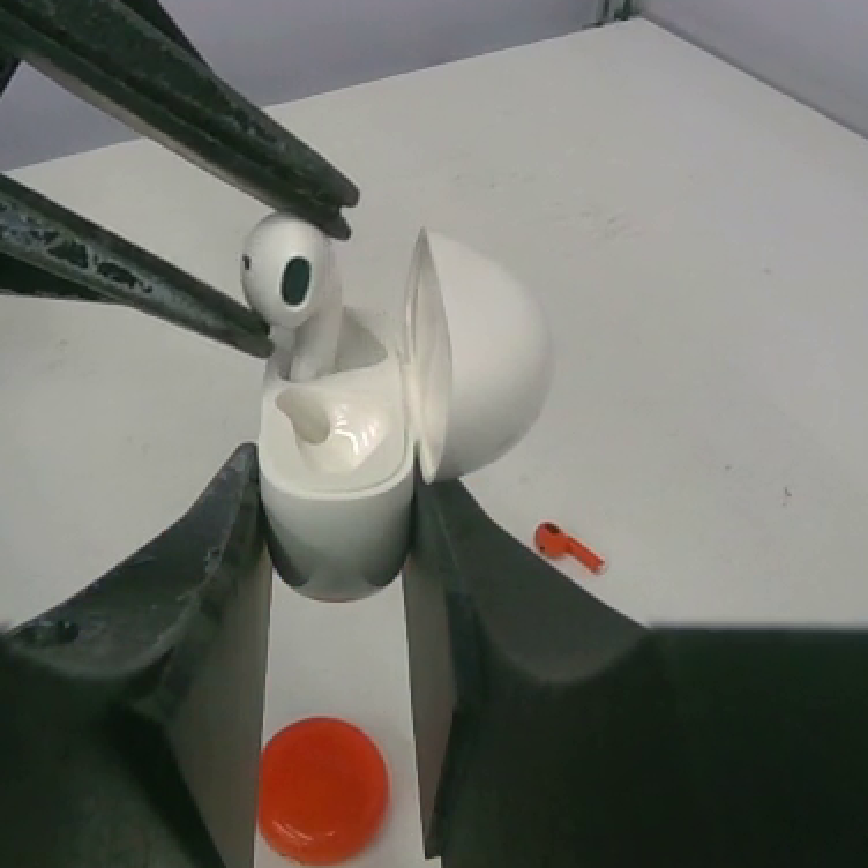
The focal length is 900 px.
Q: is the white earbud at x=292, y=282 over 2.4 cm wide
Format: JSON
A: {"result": false}
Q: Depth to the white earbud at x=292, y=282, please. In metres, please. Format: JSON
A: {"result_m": 0.117}
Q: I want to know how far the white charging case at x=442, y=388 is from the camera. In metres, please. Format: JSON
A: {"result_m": 0.112}
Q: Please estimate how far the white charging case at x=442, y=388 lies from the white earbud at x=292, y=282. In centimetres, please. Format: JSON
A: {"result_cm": 2.4}
